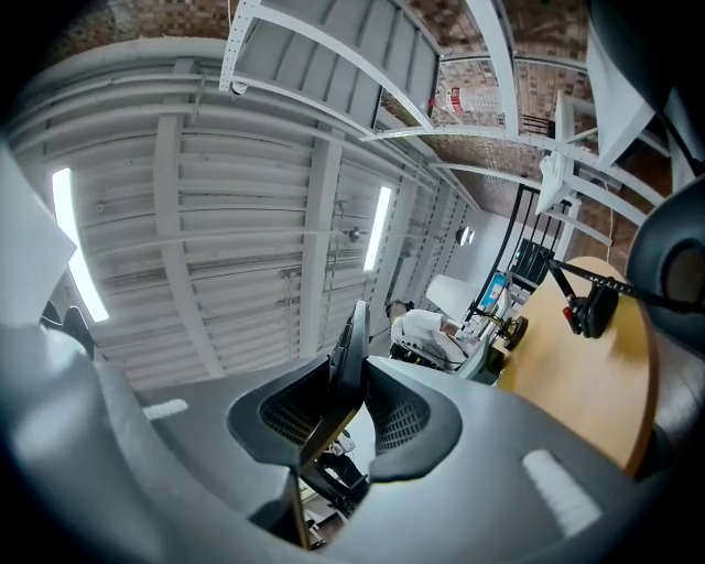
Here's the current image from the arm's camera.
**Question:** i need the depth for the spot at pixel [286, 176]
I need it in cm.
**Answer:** Estimated at 169.4 cm.

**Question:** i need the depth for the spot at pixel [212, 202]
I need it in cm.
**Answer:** Estimated at 131.5 cm.

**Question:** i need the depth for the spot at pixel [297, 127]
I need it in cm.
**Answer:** Estimated at 116.3 cm.

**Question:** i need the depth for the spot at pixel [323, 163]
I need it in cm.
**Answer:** Estimated at 161.8 cm.

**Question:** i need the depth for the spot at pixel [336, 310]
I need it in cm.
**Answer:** Estimated at 342.4 cm.

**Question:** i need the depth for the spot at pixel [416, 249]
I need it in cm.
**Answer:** Estimated at 421.2 cm.

